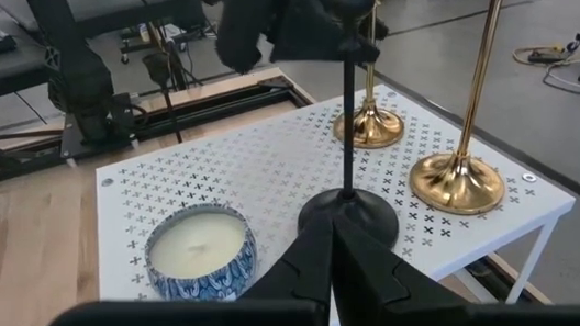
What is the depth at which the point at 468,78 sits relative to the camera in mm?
2531

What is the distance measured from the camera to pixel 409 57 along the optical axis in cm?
290.6

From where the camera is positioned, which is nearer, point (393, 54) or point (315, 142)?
point (315, 142)

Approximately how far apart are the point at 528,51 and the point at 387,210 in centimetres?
328.1

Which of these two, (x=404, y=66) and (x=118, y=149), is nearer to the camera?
(x=118, y=149)

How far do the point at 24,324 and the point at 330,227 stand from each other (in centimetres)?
43.4

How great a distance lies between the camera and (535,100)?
2246 millimetres

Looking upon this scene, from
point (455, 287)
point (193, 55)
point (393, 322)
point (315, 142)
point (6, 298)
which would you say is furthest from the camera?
point (193, 55)

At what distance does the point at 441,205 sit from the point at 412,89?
7.918 ft

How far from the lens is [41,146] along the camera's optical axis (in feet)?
2.093

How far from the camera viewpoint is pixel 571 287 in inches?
48.69

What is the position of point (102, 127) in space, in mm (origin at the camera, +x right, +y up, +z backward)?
(-325, 61, -627)

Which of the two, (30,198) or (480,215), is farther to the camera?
(30,198)

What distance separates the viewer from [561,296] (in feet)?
3.970

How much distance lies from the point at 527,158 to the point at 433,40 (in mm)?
1722

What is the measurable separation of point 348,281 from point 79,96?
63.0 centimetres

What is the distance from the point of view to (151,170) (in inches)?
12.56

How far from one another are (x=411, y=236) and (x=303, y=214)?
2.89 inches

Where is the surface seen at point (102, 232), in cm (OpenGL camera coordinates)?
(-13.7, -5.1, -26.2)

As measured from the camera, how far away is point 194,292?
0.181 meters

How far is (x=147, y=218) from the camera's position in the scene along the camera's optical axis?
27.0 cm

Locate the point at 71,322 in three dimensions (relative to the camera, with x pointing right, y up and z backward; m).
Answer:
(-0.022, -0.016, -0.035)

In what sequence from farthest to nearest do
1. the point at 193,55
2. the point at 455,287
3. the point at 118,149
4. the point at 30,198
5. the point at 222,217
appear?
the point at 193,55, the point at 118,149, the point at 30,198, the point at 455,287, the point at 222,217
